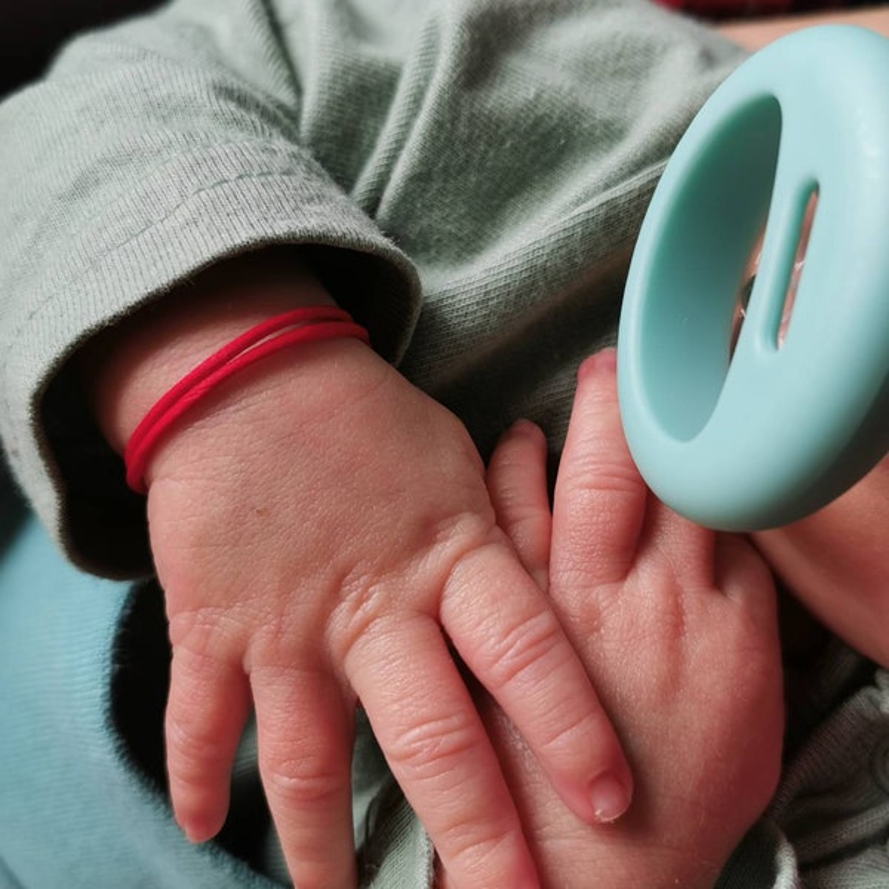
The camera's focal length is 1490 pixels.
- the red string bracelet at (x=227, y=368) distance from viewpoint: 181 mm
